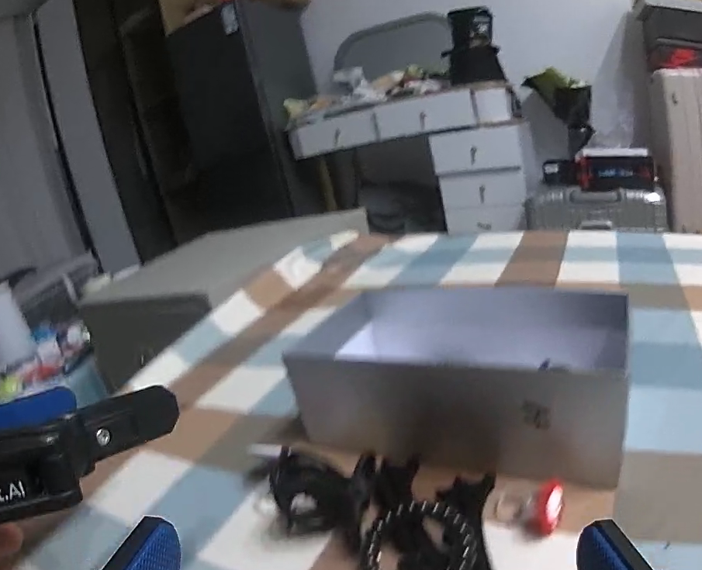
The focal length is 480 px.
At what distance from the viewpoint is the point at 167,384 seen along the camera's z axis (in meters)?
0.429

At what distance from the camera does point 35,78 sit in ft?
8.606

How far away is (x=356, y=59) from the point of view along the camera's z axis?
7.116ft

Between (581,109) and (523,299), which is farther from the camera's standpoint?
(581,109)

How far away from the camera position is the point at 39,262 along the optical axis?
2877mm

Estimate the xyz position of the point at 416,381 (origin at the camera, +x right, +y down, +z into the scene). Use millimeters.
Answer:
(31, 46, 223)

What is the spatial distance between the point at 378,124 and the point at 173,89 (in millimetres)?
1257

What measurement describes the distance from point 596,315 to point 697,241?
1.243 feet

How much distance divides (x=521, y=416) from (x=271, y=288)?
43.6cm

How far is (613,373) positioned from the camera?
170mm

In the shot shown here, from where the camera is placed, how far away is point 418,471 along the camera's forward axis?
23.7 centimetres

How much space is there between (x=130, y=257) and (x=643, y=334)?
310.4 centimetres

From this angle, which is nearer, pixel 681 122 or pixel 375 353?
pixel 375 353

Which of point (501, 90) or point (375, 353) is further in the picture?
point (501, 90)

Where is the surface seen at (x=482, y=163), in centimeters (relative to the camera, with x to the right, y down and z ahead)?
(48.3, -47.3, 172.3)

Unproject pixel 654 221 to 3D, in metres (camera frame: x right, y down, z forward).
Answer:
(0.920, -0.241, 1.263)

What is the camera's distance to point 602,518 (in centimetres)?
17.2

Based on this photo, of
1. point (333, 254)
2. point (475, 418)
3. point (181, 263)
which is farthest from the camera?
point (181, 263)

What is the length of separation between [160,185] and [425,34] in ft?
5.331

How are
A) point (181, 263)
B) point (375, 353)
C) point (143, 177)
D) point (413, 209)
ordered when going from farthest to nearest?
point (143, 177), point (413, 209), point (181, 263), point (375, 353)

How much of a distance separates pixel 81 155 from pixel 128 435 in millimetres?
3276

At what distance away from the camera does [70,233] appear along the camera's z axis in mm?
3049

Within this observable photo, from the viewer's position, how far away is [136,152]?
258.1cm
